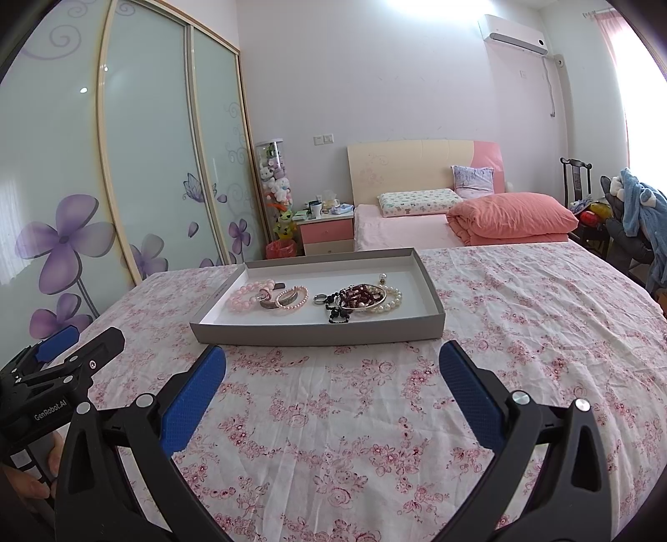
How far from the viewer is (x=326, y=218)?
203.2cm

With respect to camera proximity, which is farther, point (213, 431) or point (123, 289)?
point (123, 289)

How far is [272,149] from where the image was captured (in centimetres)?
199.5

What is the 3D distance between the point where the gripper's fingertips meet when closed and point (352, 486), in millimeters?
121

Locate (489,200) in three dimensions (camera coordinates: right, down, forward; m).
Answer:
(0.842, -0.379, 1.166)

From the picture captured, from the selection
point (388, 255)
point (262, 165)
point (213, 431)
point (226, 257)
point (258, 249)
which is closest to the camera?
point (213, 431)

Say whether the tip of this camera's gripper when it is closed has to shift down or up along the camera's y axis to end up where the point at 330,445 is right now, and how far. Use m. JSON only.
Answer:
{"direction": "down", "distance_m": 0.105}

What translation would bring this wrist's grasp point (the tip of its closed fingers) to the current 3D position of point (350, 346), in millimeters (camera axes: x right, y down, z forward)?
(19, 50, 156)

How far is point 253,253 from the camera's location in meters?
2.150

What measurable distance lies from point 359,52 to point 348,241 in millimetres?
1772

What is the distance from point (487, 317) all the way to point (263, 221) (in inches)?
92.33

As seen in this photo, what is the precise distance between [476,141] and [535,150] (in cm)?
79.9

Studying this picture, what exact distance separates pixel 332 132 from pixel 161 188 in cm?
153.6

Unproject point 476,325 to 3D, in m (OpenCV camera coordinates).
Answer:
(0.176, 0.067, 0.276)

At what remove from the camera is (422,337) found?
10.65 inches

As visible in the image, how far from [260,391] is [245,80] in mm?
2630

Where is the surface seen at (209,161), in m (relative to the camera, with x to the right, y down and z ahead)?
(-0.836, -0.737, 1.492)

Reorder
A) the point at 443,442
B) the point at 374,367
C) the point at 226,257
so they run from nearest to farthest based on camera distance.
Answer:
1. the point at 443,442
2. the point at 374,367
3. the point at 226,257

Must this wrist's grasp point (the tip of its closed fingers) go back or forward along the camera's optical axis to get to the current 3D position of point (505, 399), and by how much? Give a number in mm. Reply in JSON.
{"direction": "back", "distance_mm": 71}

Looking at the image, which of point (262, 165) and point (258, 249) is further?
point (258, 249)

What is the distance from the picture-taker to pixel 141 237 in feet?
3.093

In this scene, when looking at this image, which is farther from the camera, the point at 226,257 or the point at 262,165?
the point at 262,165

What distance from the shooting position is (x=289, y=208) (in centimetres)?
222.1

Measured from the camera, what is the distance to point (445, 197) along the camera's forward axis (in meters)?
1.801

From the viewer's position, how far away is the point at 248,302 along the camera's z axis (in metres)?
0.398

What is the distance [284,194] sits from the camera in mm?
2137

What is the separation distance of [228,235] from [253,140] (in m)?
1.033
